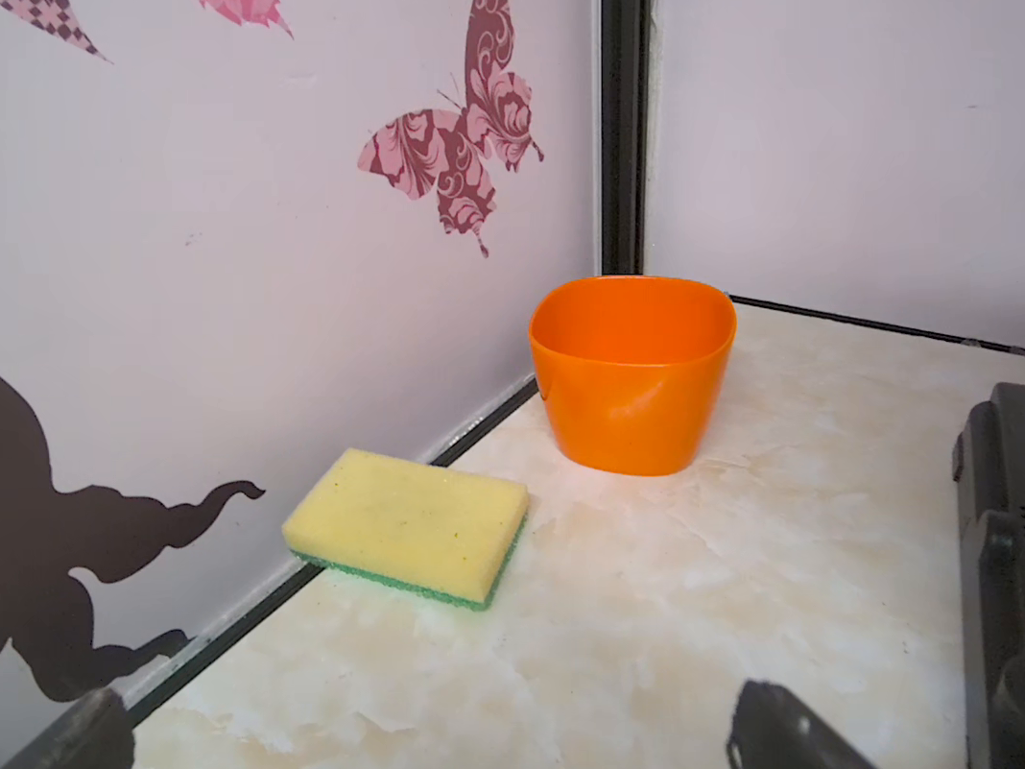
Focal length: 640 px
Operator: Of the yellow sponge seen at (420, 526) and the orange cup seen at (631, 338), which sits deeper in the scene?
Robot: the orange cup
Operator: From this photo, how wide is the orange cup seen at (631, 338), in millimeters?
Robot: 94 mm
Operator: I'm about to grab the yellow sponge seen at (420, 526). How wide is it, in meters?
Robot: 0.065 m
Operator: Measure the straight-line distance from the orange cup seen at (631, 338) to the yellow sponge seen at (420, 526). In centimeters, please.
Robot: 19.4 cm
